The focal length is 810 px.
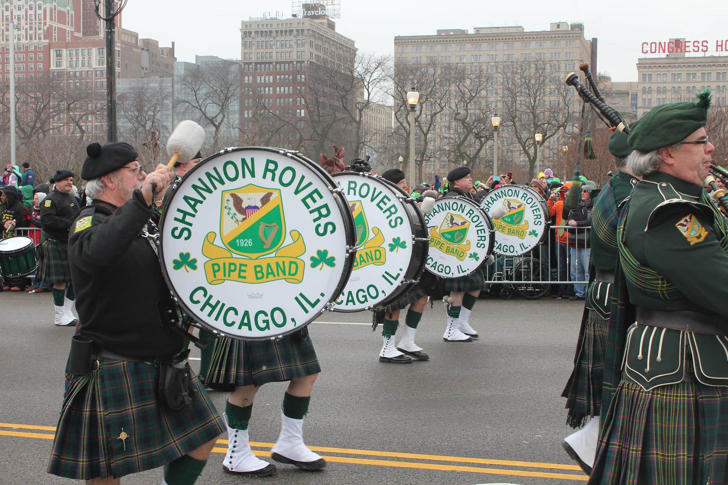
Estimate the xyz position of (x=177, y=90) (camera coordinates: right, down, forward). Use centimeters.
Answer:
(-1546, -1264, 6688)

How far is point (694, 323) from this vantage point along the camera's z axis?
2695 millimetres

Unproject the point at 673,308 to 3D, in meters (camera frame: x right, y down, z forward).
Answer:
(1.05, 0.22, 2.72)

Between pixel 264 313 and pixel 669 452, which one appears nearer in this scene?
pixel 669 452

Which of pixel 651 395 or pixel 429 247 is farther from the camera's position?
pixel 429 247

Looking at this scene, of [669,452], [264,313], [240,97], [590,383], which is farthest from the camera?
[240,97]

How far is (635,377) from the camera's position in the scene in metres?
2.80

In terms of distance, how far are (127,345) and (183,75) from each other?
213 feet

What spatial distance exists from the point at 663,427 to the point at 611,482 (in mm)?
276

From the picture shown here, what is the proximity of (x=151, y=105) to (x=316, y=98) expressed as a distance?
48.9 feet

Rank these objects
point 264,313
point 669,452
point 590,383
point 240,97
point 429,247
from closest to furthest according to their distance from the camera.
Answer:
point 669,452 < point 264,313 < point 590,383 < point 429,247 < point 240,97

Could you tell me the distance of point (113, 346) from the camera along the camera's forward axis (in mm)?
3059

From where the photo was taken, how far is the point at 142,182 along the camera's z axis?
10.4 feet

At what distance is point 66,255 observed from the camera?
9844 mm

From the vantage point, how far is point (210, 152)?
5191 cm

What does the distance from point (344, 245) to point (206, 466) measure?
2073 millimetres

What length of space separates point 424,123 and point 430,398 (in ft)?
181

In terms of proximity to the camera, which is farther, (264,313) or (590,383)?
(590,383)

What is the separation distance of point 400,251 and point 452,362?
2396mm

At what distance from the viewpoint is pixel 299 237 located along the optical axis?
3186 millimetres

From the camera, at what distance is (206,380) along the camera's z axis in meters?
4.18

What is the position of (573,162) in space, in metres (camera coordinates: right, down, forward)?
(9.45, -3.59, 36.34)

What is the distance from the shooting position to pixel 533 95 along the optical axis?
193 ft
